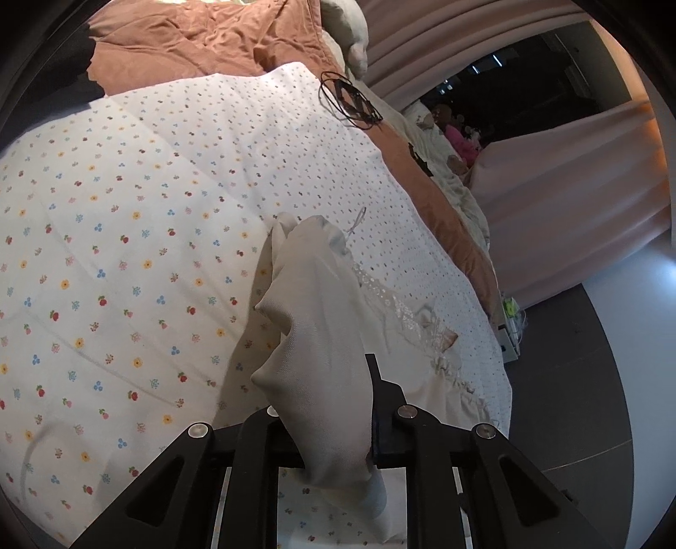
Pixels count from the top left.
Let me know the depth of the spot at (176,243).
(A) 39.7 centimeters (B) 19.3 centimeters (C) 57.1 centimeters (D) 27.7 centimeters
(B) 19.3 centimeters
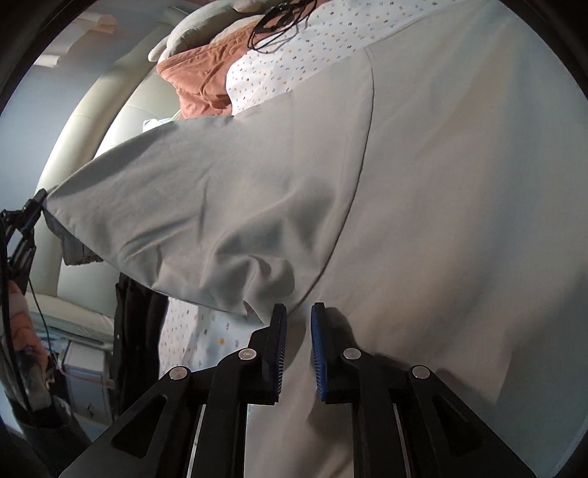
Let me know the depth of the spot at (228,272).
(A) 14.5 centimeters (B) 9.5 centimeters (C) 22.2 centimeters
(A) 14.5 centimeters
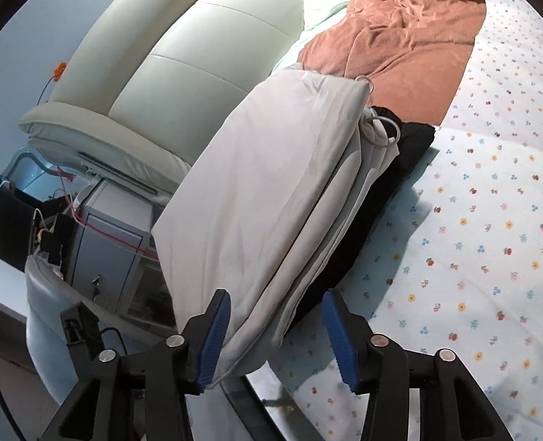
Let me know the depth of the spot at (347,249).
(A) 20.1 centimeters (B) 11.5 centimeters
(A) 20.1 centimeters
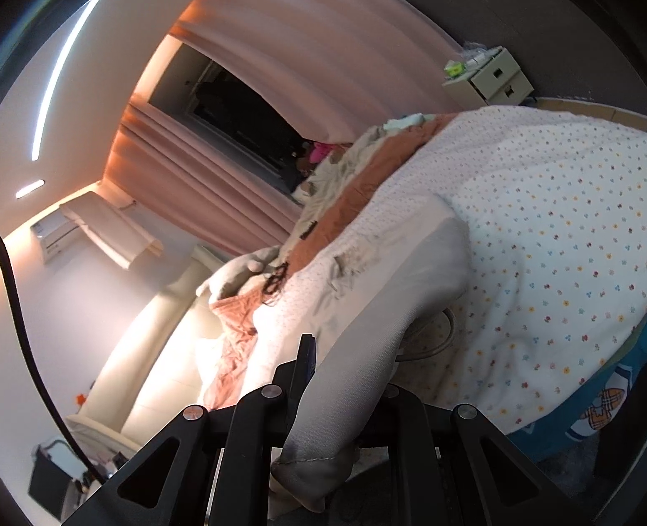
Let me know the depth of the spot at (172,199).
(A) 185.7 centimeters (B) 111.2 centimeters (C) 66.6 centimeters
(A) 185.7 centimeters
